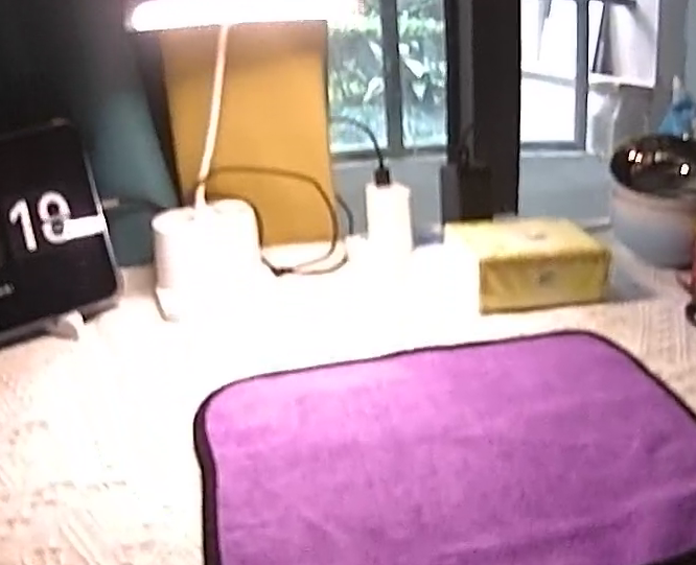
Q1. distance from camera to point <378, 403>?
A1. The depth at point <378, 403> is 38.5 centimetres.

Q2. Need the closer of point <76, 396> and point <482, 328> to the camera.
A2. Of point <76, 396> and point <482, 328>, the camera is closer to point <76, 396>.

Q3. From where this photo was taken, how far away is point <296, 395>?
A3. Relative to the camera, point <296, 395> sits at a depth of 40.0 centimetres.

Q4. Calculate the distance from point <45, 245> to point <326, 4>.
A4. The estimated distance from point <326, 4> to point <45, 245> is 30.7 centimetres.

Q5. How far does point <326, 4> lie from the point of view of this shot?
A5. Point <326, 4> lies at roughly 41.4 centimetres from the camera.

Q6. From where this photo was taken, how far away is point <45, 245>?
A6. The depth of point <45, 245> is 51.5 centimetres.

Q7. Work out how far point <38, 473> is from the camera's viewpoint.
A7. Point <38, 473> lies at roughly 33.7 centimetres from the camera.

